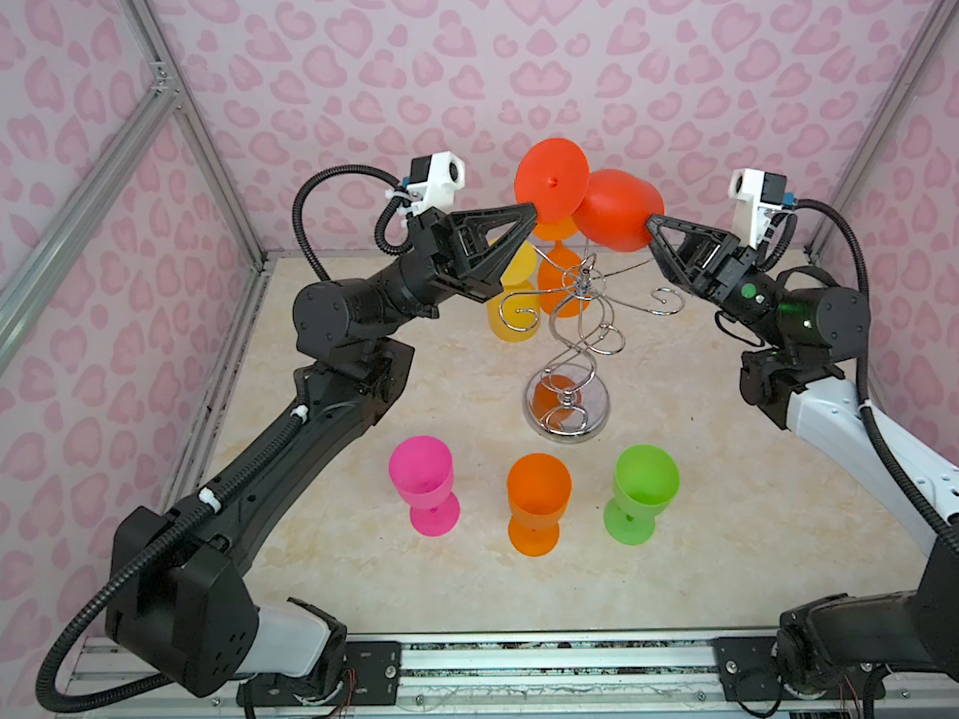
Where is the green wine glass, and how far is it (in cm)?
(648, 481), 80.7 cm
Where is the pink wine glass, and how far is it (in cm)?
(421, 468), 79.2 cm
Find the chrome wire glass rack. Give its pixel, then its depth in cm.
(567, 401), 98.4 cm
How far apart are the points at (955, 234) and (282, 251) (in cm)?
122.7
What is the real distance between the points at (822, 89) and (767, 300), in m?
0.595
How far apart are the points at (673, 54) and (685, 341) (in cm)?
49.7
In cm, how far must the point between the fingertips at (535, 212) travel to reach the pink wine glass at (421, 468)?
43.2
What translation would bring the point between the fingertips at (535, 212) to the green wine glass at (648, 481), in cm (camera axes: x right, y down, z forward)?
16.9, 32.7, 28.6
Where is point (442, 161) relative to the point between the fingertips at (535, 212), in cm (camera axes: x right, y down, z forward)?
-8.7, -5.5, 4.1
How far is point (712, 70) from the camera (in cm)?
97.1
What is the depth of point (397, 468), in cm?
77.8
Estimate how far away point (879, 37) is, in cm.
92.1
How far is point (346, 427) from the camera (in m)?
0.533
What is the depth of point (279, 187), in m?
1.135
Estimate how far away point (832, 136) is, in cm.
106.5
